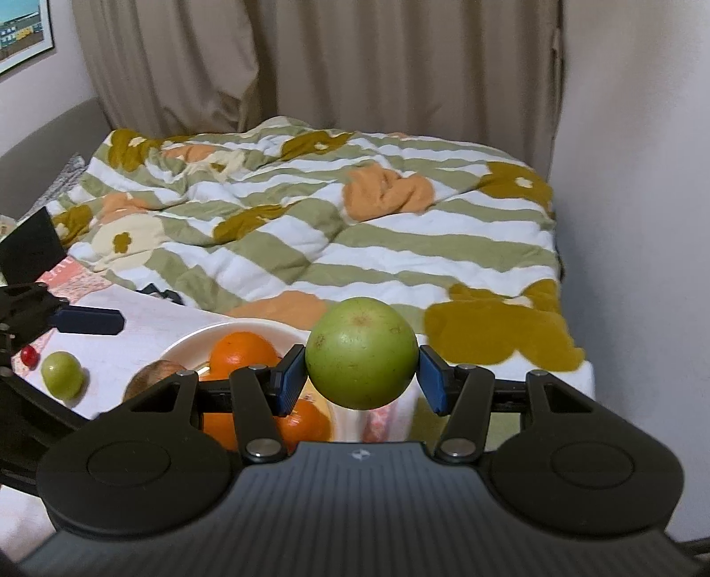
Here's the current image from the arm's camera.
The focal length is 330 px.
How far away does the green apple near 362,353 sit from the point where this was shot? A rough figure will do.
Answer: 12 cm.
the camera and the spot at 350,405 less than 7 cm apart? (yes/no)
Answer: No.
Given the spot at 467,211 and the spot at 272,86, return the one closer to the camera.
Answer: The spot at 467,211.
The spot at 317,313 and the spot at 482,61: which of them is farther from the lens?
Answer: The spot at 482,61.
